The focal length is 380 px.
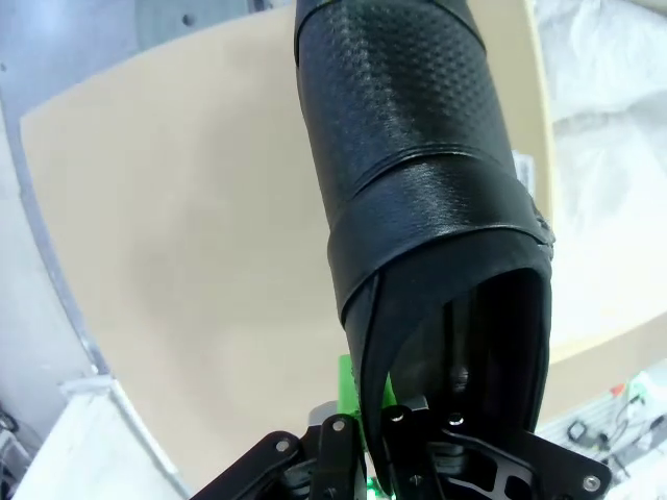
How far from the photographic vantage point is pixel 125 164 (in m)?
0.312

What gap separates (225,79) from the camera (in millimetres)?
292

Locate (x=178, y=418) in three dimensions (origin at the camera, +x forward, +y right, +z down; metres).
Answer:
(0.445, -0.217, 0.197)

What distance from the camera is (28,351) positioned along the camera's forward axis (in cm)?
140.2

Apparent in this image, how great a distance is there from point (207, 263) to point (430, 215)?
0.313 metres

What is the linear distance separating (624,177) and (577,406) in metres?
0.404

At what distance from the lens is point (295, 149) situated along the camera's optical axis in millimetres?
325

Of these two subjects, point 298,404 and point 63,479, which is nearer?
point 298,404

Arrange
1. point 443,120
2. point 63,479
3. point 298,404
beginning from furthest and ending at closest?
point 63,479 > point 298,404 > point 443,120

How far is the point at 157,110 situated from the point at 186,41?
2.72 inches

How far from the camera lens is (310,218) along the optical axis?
1.158 feet

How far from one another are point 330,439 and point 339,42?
12.1cm

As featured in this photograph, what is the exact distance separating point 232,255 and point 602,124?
37.0 centimetres

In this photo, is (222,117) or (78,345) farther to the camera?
(78,345)

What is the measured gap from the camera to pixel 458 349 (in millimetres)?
137

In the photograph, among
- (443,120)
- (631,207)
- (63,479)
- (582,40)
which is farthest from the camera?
(63,479)

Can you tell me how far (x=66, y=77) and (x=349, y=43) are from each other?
136.8cm

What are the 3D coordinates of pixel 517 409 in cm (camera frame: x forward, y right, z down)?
(11.7, 6.2, 4.9)

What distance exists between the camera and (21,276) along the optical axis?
4.095ft

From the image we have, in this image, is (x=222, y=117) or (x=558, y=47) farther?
(x=222, y=117)

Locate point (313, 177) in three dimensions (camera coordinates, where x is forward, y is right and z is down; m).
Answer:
(0.337, -0.026, -0.085)

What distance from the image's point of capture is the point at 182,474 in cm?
49.2

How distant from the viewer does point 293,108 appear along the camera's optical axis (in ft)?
1.013
